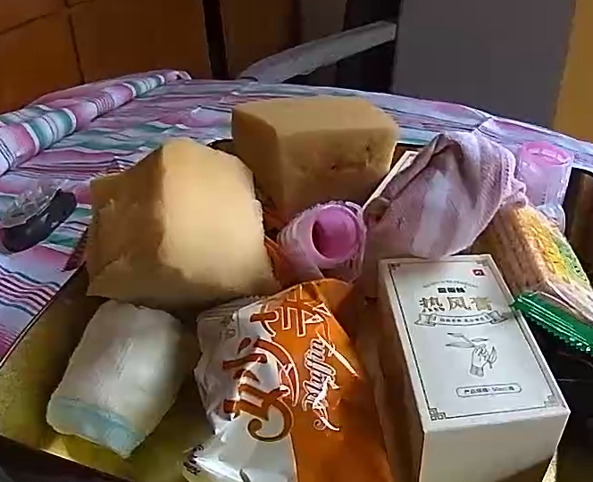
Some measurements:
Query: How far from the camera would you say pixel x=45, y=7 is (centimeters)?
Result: 97.9
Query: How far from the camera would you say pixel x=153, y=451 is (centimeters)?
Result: 22.8
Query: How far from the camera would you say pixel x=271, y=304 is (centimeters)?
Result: 21.0
